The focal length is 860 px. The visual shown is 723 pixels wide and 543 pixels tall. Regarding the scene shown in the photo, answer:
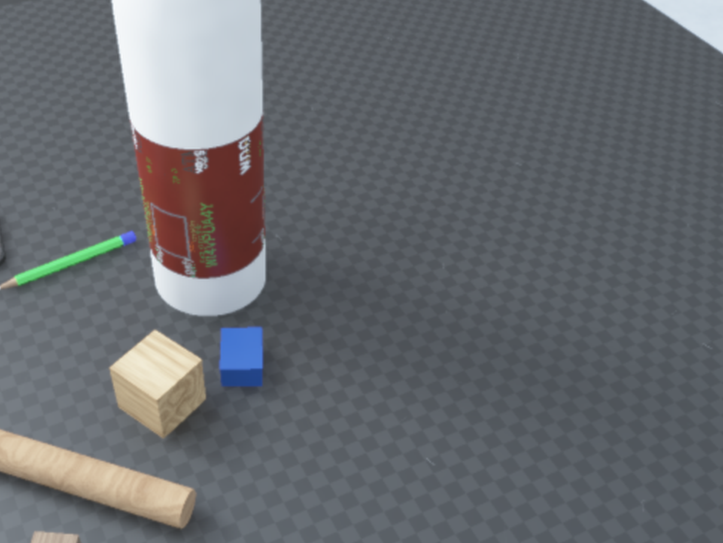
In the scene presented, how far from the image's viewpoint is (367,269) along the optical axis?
27.61 inches

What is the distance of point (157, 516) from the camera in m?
0.511

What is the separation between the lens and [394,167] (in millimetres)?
800

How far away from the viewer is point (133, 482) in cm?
51.5

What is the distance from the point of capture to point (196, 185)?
566 millimetres

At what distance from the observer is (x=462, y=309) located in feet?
2.218
